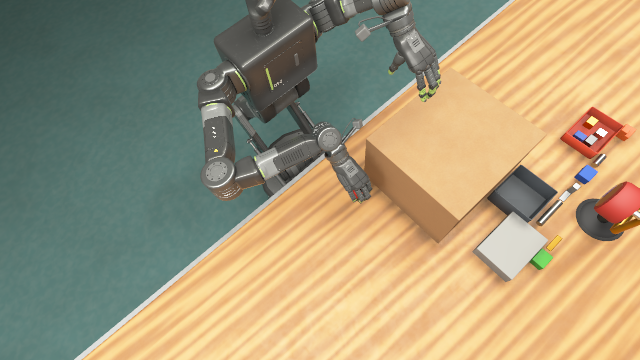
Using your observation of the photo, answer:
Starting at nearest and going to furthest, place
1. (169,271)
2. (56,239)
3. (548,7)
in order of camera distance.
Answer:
(548,7) < (169,271) < (56,239)

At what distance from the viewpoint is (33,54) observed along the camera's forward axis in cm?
291.4

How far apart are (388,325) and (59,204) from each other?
2322 millimetres

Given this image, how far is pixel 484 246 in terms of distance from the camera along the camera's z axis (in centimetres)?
108.8

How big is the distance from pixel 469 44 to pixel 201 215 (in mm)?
1745

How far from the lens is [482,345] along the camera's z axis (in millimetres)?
1023

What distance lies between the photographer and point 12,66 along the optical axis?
2.88 meters

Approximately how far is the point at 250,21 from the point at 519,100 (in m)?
1.04

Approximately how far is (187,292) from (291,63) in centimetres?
84.1

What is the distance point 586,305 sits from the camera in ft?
3.42

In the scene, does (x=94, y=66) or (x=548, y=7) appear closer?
(x=548, y=7)

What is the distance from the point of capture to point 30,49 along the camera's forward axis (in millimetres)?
2942

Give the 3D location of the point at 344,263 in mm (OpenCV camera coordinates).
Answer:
(81, 278, 1156)

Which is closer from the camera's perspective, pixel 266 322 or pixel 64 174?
pixel 266 322

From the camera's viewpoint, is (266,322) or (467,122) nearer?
(467,122)

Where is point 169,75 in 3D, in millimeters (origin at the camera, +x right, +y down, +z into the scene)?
(-1161, -806, 2681)

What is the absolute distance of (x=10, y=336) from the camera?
1.99 metres

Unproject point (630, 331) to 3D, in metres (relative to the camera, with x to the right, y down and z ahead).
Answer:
(0.897, 0.438, 1.004)

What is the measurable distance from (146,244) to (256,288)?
4.303 feet

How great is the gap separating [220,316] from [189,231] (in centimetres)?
114.1

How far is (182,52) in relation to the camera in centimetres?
276.7

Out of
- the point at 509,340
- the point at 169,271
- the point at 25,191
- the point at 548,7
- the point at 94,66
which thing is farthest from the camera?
the point at 94,66

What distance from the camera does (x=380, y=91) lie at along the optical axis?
2.44m
